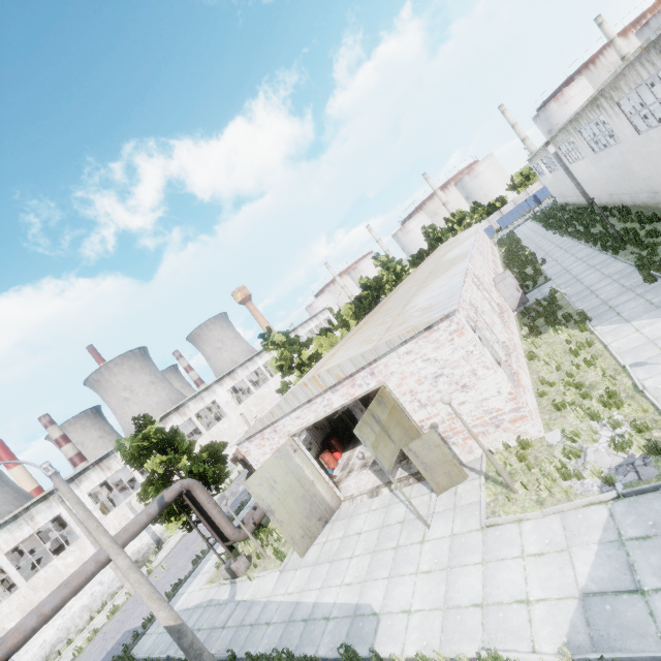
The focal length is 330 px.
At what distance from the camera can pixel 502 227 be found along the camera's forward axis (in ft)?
221

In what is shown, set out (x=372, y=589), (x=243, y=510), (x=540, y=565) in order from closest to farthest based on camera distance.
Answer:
1. (x=540, y=565)
2. (x=372, y=589)
3. (x=243, y=510)

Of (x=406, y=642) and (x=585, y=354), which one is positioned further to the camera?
(x=585, y=354)

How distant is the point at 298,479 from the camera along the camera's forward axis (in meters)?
14.5

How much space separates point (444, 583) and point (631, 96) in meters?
40.7

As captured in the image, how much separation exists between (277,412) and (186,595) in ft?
40.8

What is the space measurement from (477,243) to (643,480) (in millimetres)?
27487

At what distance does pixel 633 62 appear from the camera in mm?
13820

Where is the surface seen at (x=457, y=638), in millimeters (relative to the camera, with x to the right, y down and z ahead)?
(2711, 6606, 7082)

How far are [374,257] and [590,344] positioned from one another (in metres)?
51.3

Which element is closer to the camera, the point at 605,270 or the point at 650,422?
the point at 650,422

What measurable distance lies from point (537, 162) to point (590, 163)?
2016 cm

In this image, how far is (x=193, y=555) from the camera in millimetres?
22641

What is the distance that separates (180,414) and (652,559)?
39.6m

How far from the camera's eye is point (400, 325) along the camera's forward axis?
40.5 ft

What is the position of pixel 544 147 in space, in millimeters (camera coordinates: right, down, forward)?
(22513, -19258, 34719)

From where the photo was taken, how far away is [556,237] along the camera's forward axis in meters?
32.5

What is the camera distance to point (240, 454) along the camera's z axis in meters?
29.5

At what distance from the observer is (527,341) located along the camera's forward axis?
662 inches

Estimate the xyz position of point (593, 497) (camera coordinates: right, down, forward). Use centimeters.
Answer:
(605, 384, 761)

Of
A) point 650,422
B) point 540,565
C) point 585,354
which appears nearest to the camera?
point 540,565

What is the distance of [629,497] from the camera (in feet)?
23.7

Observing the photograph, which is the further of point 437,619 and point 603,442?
point 603,442
